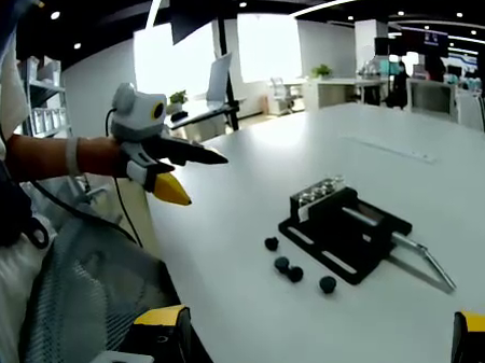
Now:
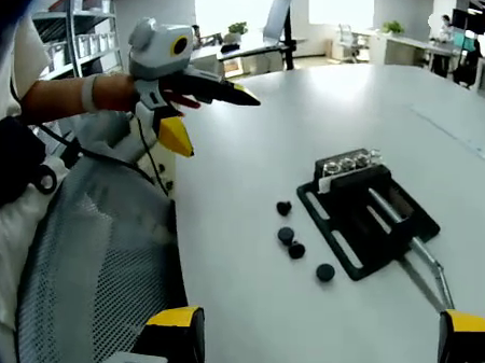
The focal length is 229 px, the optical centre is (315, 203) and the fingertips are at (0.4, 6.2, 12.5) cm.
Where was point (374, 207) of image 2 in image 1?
[351, 220]
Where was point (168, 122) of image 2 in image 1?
[163, 176]
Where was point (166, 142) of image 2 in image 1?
[164, 196]
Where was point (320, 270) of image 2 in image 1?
[322, 283]
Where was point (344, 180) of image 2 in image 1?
[318, 206]
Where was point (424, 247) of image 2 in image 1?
[404, 238]
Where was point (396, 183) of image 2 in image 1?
[362, 201]
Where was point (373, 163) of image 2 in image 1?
[339, 187]
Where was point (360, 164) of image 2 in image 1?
[329, 190]
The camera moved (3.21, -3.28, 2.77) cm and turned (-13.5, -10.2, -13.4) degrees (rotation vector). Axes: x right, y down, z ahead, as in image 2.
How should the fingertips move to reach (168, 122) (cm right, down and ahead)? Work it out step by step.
Same point in image 1: (163, 176)
Lens distortion: significant, but it mostly cancels in the depth
With the camera's turn undone = (163, 176) rotated by (13.5, 10.2, 13.4) degrees = (223, 94)
Disparity in x = 223 - 168 = 55 px
Pixels from centre = 223 - 315 = -92 px
Depth = (focal length * move right - pixels from centre * move ahead) / disparity = (229 * 3.21 - (-92) * 2.77) / 55 = (735.09 - (-254.84)) / 55 = 989.93 / 55 = 18.0 cm
Right of the camera ≈ -14.4 cm
Down from the camera ≈ -7.9 cm
From the fingertips = (right, down, depth) - fingertips = (-14.4, -7.9, 18.0) - (0.4, 6.2, 12.5) = (-14.8, -14.1, 5.5) cm
Between the fingers? no
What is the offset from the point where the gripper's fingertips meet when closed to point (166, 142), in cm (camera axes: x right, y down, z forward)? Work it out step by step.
Same point in image 1: (164, 196)
Lens distortion: significant, but it mostly cancels in the depth
With the camera's turn undone = (164, 196) rotated by (13.5, 10.2, 13.4) degrees = (222, 115)
Disparity in x = 222 - 166 = 56 px
Pixels from centre = 222 - 315 = -93 px
Depth = (focal length * move right - pixels from centre * move ahead) / disparity = (229 * 3.21 - (-93) * 2.77) / 56 = (735.09 - (-257.61)) / 56 = 992.7 / 56 = 17.7 cm
Right of the camera ≈ -14.1 cm
Down from the camera ≈ -5.7 cm
From the fingertips = (right, down, depth) - fingertips = (-14.1, -5.7, 17.7) - (0.4, 6.2, 12.5) = (-14.5, -11.9, 5.2) cm
Between the fingers? no
